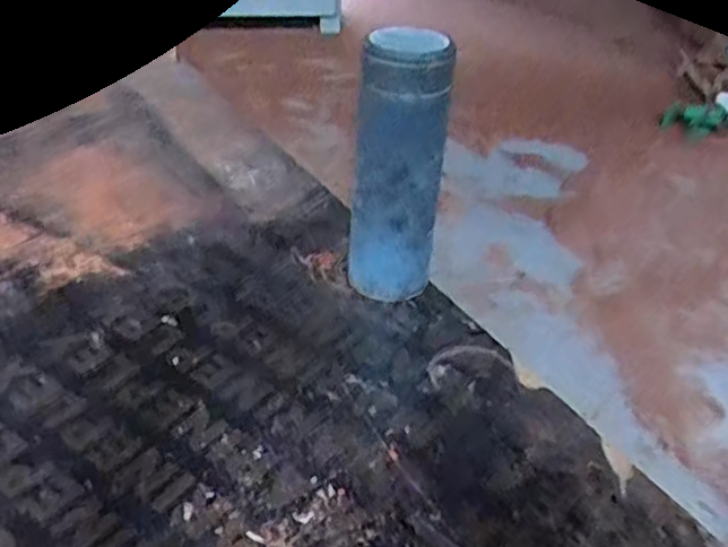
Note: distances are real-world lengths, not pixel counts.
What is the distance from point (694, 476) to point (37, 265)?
1211 mm

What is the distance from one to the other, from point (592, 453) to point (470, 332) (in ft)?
0.438

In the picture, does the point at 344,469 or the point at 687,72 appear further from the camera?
the point at 687,72

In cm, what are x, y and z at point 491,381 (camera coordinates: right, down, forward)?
(9.4, 8.0, 53.1)

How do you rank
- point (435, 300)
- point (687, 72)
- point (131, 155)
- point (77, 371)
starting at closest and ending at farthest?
point (77, 371), point (435, 300), point (131, 155), point (687, 72)

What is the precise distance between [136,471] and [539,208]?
1.877 metres

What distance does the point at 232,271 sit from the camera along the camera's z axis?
62.3 centimetres

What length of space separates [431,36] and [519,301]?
3.521 ft

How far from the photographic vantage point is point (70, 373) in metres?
0.516

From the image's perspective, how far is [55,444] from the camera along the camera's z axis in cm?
46.4

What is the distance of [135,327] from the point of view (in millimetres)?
559

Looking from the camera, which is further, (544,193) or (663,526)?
(544,193)

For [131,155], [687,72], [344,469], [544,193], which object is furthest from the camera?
[687,72]

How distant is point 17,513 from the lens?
42.5 cm

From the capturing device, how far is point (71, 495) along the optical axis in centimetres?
43.6

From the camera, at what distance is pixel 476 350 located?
55.2 centimetres

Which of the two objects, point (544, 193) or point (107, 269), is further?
point (544, 193)

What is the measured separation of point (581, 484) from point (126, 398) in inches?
12.33

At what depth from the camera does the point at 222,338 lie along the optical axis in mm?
555

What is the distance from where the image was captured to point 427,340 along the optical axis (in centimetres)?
56.3

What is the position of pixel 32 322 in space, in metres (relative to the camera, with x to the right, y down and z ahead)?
(-0.257, 0.038, 0.556)

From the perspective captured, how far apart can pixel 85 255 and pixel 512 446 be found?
39.6cm

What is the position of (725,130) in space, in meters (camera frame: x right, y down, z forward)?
(1.223, -0.484, 2.425)
